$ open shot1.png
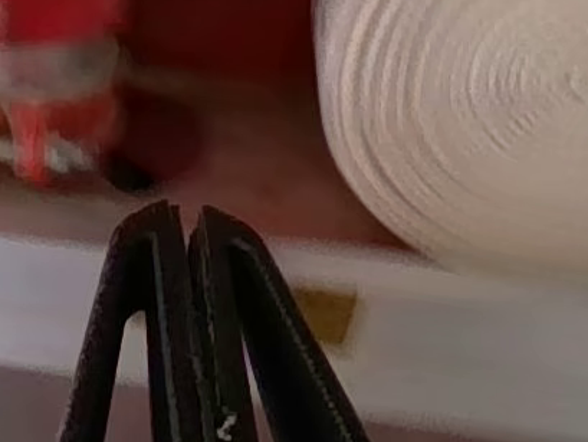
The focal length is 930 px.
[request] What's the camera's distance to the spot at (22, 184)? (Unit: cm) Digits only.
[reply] 38.8
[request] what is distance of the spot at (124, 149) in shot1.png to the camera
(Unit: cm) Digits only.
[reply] 42.9
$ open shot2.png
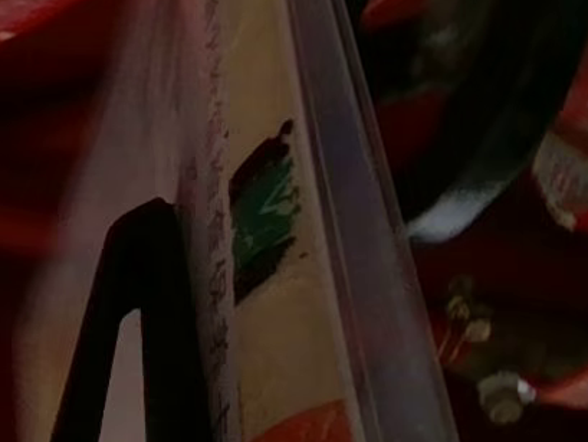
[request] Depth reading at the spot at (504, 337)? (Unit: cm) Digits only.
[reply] 36.9
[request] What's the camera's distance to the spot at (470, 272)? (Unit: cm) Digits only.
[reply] 38.1
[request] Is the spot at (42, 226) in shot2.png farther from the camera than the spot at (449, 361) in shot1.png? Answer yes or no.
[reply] no
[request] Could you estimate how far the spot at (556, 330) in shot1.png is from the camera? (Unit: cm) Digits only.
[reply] 38.7
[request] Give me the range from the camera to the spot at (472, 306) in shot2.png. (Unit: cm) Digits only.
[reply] 37.1
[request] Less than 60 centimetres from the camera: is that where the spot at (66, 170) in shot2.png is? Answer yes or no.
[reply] yes
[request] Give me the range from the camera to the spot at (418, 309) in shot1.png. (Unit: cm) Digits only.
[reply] 38.1
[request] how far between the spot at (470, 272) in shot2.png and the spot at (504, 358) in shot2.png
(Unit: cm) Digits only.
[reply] 3.5
